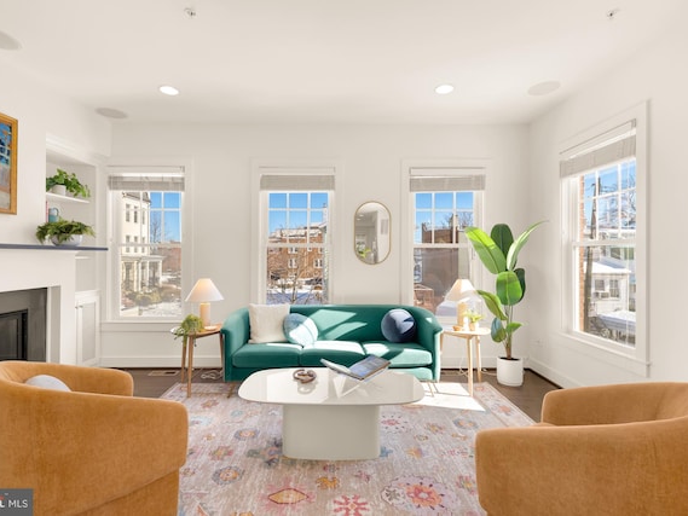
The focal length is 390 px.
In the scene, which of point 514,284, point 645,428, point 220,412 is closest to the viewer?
point 645,428

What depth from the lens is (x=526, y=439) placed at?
135cm

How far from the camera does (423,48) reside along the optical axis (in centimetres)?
280

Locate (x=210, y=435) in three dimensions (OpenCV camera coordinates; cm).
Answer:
(-92, 122, 269)

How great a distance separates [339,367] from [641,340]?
2.18m

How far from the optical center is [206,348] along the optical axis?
4.36m

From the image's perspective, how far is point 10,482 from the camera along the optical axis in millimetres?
1399

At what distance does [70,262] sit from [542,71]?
14.4 feet

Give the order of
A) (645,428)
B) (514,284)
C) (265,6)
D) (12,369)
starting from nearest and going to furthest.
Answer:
(645,428)
(12,369)
(265,6)
(514,284)

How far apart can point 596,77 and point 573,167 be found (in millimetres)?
742

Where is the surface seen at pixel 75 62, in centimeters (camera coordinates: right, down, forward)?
(-205, -150, 297)

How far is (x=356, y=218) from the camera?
439 cm

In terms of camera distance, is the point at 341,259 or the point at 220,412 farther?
the point at 341,259

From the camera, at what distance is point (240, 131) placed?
172 inches

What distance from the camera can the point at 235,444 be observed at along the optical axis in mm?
2568

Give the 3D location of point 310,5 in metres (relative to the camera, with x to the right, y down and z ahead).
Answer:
(-0.20, -1.48, 2.30)

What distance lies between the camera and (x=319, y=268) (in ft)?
14.7

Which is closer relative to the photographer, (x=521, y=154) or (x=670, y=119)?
(x=670, y=119)

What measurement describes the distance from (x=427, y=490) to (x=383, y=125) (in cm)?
354

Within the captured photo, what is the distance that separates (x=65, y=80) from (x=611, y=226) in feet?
15.5

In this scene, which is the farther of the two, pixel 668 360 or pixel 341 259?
pixel 341 259

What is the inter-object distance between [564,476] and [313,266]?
11.2 feet

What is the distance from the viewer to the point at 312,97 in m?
3.63
